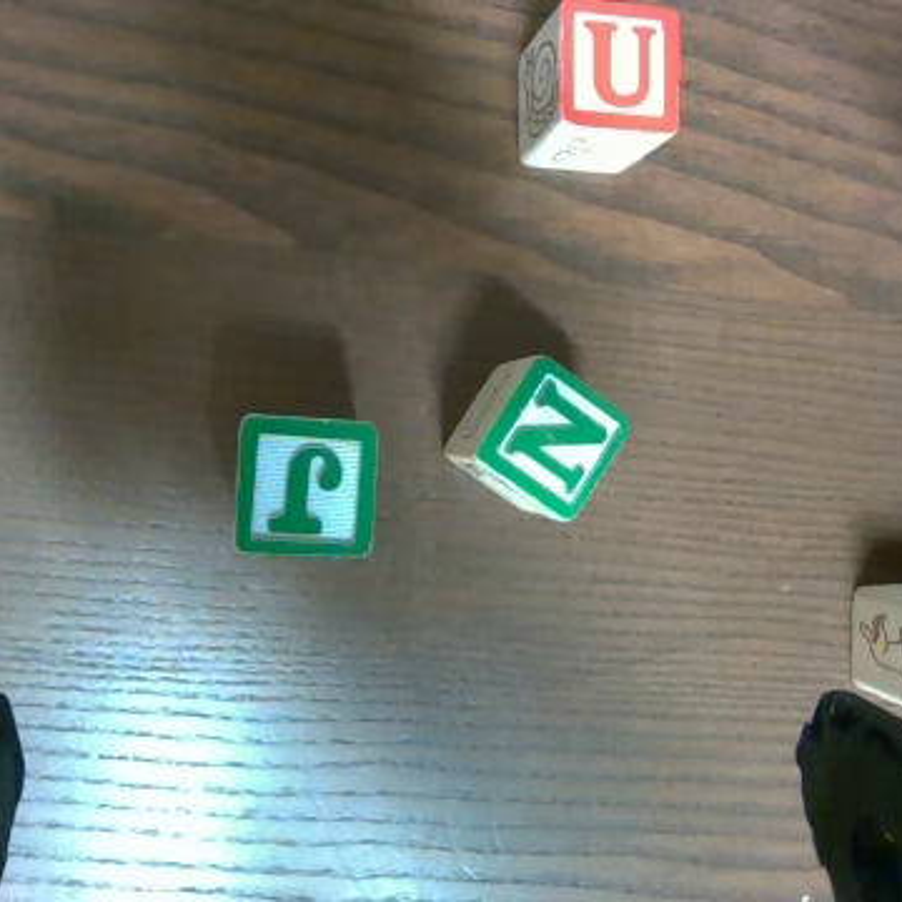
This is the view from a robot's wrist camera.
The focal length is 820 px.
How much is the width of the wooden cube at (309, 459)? 2.9 centimetres or so.
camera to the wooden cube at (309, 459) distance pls Around 17.8 centimetres.
